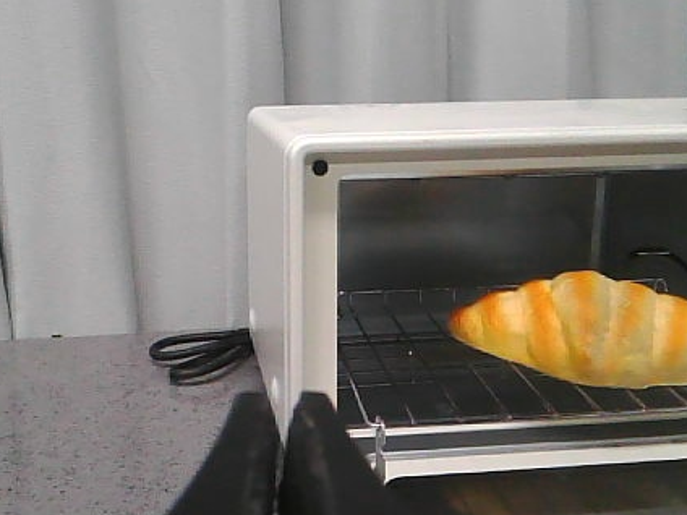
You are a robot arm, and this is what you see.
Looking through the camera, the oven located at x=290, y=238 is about 397 mm away.
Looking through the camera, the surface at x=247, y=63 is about 655 mm away.
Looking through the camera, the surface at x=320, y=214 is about 396 mm away.
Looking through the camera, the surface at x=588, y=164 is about 421 mm away.
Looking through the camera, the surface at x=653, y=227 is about 598 mm away.
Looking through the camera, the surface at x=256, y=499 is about 83 mm away.
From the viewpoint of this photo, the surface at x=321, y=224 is 397 mm away.
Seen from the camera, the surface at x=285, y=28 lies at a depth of 691 mm.
